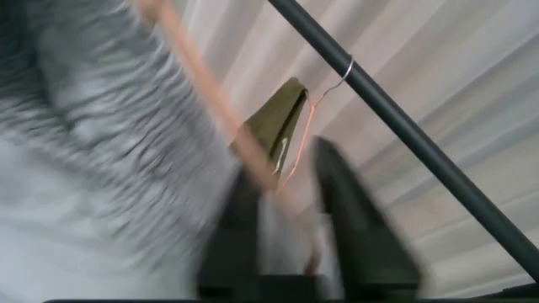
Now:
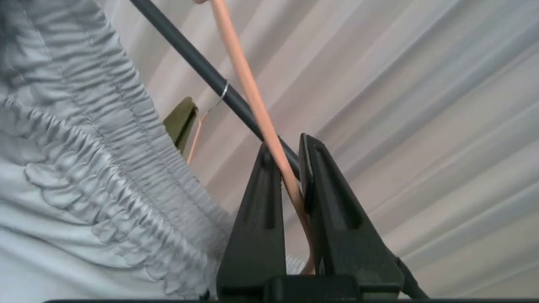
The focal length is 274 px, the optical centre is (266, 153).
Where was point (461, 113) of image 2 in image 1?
out of view
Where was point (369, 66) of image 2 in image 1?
[515, 20]
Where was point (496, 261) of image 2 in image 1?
out of view
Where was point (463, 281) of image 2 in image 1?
out of view
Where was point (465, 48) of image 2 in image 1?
out of view
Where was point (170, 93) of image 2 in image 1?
[259, 69]
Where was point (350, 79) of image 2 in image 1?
[483, 41]
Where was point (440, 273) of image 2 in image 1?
out of view
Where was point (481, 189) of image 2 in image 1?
out of view
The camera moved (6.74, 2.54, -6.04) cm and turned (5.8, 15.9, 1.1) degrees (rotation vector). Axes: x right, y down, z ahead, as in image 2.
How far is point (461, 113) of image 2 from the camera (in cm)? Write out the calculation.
Same point in image 1: out of view, so can't triangulate
Depth ≈ 89.5 cm
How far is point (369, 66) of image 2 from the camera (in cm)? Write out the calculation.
Same point in image 1: (515, 20)
Lens distortion: too large to triangulate
Depth ≈ 93.6 cm
